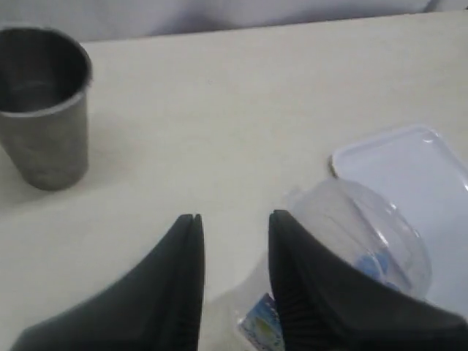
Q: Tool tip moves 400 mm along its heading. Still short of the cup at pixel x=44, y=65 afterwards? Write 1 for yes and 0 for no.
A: 0
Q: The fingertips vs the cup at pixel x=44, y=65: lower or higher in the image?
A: lower
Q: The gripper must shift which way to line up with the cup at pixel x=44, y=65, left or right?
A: left
